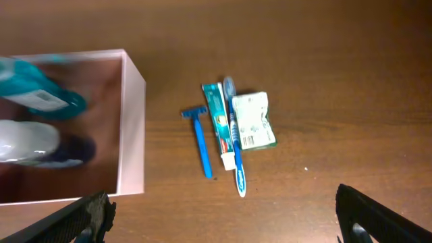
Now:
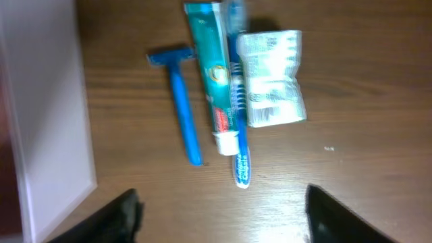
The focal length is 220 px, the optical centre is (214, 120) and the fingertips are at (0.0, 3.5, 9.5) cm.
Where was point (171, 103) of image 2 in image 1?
[194, 139]
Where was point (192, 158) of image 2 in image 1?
[205, 173]
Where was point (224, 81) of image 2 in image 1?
[224, 123]
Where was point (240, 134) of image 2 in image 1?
[236, 155]
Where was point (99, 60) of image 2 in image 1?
[153, 116]
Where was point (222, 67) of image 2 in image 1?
[223, 115]
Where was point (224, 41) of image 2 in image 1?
[225, 102]
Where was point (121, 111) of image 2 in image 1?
[164, 144]
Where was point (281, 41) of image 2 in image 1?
[256, 98]
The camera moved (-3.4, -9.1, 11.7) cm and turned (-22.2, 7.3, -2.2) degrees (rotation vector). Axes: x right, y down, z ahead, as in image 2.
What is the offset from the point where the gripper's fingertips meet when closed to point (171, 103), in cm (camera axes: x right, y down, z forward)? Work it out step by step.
Match in image 1: (194, 139)
Lens distortion: small
With the camera's turn undone = (194, 139) rotated by (22.2, -7.3, 2.2) degrees = (164, 50)
Disparity in y = 50 - 103 = -53 px
Pixels from centre = 50 - 120 = -70 px
Depth = (focal length * move down - pixels from centre * move ahead) / disparity = (220 * (-9.1) - (-70) * 11.7) / (-53) = (-2002 - (-819)) / (-53) = -1183 / (-53) = 22.3 cm
Right of the camera = (x - centre x) * depth / focal length = (171 - 214) * 22.3 / 220 = -4.4 cm
Down from the camera = (y - centre y) * depth / focal length = (103 - 120) * 22.3 / 220 = -1.7 cm
From the fingertips = (right, down, depth) - fingertips = (-4.4, -1.7, 22.3) - (0.0, 3.5, 9.5) = (-4.4, -5.2, 12.8) cm
If I closed now, would that point be between the fingertips? no
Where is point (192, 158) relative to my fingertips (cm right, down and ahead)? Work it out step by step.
Match in image 1: (205, 173)
Lens distortion: small
With the camera's turn undone = (205, 173) rotated by (22.2, -7.3, 2.2) degrees = (176, 86)
Disparity in y = 86 - 158 = -72 px
Pixels from centre = 86 - 120 = -34 px
Depth = (focal length * move down - pixels from centre * move ahead) / disparity = (220 * (-9.1) - (-34) * 11.7) / (-72) = (-2002 - (-397.8)) / (-72) = -1604.2 / (-72) = 22.3 cm
Right of the camera = (x - centre x) * depth / focal length = (192 - 214) * 22.3 / 220 = -2.2 cm
Down from the camera = (y - centre y) * depth / focal length = (158 - 120) * 22.3 / 220 = 3.9 cm
From the fingertips = (right, down, depth) - fingertips = (-2.2, 3.9, 22.3) - (0.0, 3.5, 9.5) = (-2.2, 0.4, 12.8) cm
If I closed now, would that point be between the fingertips? no
